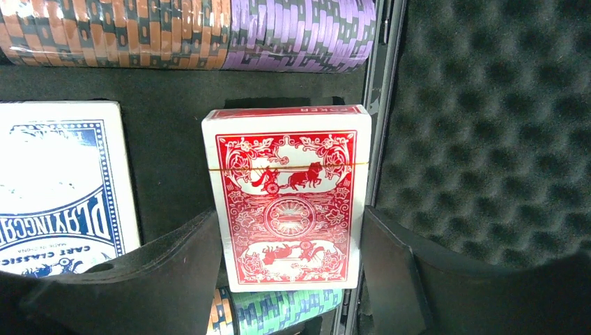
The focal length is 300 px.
Q1. Is it the blue-backed deck near x=59, y=181 or the green chips near x=279, y=307 that's farther from the camera?
A1. green chips

Q2. Give me the range from the camera to the poker chips near x=188, y=31. In cm, please.
A2. 10.5

Q3. depth from camera for point x=81, y=17
In cm, please.
A3. 9.1

Q4. How far does the camera sit from the red-backed deck near x=286, y=174 in cm?
A4. 12.3

Q5. Depth to point x=191, y=80, please. In cm, please.
A5. 12.5

Q6. If you measured straight from the blue-backed deck near x=59, y=181 to the poker chips near x=188, y=31 with a ruler, what would you get in cm?
A6. 7.3

Q7. Point x=138, y=294 — depth in cm?
A7. 6.3

Q8. Which would the camera see as farther away: point x=523, y=124 or point x=18, y=219?
A8. point x=523, y=124

